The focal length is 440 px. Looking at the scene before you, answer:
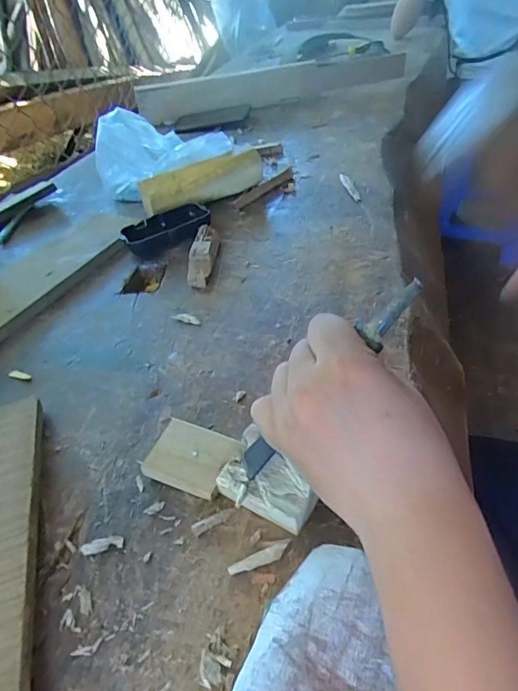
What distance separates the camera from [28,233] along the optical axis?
0.61 metres

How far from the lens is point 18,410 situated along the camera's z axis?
345mm

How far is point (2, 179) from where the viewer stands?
2004 millimetres

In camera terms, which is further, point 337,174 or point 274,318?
point 337,174

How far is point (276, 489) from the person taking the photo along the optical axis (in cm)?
26.9

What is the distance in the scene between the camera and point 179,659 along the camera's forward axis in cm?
22.7

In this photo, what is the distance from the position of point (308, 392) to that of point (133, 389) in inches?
8.04

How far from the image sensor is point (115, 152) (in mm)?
598

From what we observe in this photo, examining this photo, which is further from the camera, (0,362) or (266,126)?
(266,126)

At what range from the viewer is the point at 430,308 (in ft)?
1.46

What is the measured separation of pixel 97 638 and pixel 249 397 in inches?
7.28

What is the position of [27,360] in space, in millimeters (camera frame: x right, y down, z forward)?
(-216, 14, 410)

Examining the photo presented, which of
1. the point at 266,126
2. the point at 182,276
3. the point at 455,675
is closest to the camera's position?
the point at 455,675

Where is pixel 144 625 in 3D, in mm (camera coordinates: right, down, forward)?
(-62, 153, 240)

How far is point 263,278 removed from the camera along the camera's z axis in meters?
0.48

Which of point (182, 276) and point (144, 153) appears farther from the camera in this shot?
point (144, 153)

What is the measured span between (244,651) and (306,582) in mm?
46

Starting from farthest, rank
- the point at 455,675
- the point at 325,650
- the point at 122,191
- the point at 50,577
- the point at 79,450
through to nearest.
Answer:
the point at 122,191, the point at 79,450, the point at 50,577, the point at 325,650, the point at 455,675

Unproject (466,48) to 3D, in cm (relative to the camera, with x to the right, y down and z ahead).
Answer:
(61.0, -87.4, 129.4)

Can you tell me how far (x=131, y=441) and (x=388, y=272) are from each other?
1.002ft

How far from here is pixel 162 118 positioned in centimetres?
94.7

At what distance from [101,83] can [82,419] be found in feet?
6.78

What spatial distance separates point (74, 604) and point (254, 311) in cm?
27.9
